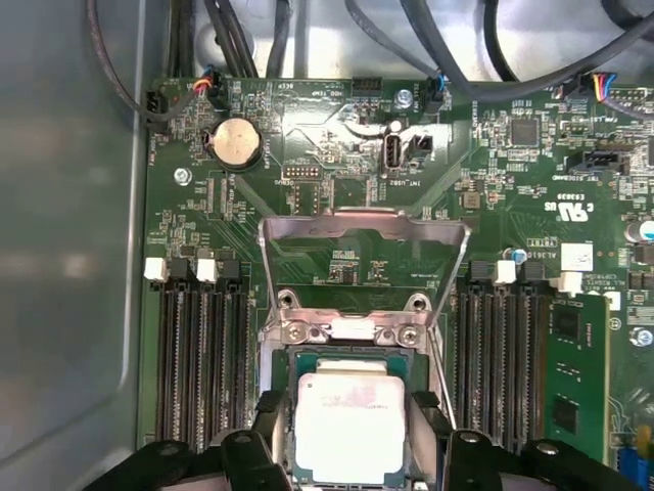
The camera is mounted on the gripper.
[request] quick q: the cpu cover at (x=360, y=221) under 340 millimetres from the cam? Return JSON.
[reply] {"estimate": true}
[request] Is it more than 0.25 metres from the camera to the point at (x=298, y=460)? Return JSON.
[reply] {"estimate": false}
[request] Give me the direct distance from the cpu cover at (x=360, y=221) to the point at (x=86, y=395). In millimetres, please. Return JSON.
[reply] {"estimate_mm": 121}
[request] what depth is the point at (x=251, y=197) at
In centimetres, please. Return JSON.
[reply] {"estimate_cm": 17.4}
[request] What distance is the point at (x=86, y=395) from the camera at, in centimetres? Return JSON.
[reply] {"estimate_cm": 14.1}
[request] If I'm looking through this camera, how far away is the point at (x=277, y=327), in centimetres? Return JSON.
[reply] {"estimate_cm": 16.8}
